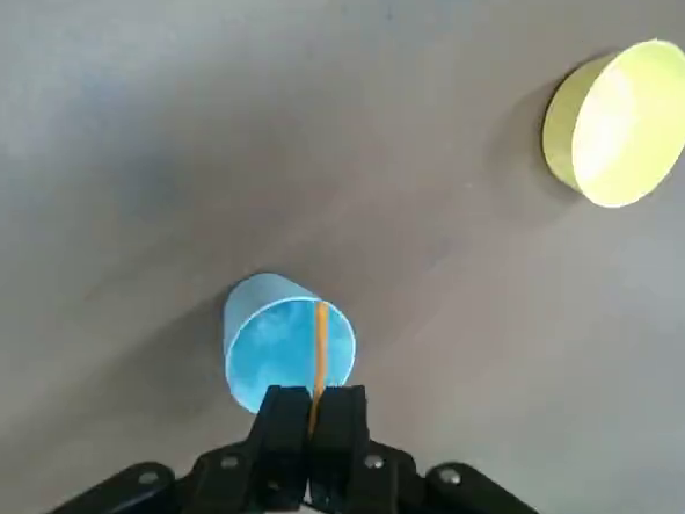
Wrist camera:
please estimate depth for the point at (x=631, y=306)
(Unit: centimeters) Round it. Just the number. 48
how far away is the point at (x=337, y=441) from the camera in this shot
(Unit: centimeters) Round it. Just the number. 11
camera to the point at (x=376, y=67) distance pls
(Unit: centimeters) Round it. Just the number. 30
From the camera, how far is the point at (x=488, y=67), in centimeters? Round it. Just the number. 33
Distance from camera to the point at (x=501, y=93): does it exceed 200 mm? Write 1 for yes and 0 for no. 1
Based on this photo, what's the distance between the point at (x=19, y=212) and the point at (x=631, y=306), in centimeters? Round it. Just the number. 56
